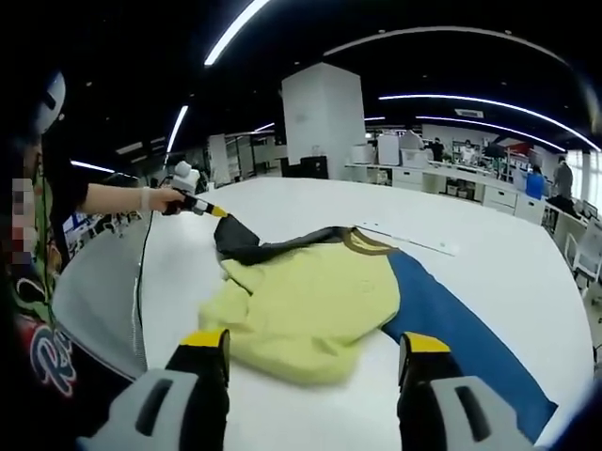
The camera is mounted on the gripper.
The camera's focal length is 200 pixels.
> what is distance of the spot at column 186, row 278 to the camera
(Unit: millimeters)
367
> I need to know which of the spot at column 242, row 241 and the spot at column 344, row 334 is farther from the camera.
spot at column 242, row 241
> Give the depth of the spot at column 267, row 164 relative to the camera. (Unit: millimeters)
5581
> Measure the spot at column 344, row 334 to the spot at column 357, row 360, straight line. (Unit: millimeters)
36
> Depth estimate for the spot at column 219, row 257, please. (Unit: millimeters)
443
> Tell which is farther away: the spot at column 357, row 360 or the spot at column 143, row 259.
spot at column 143, row 259
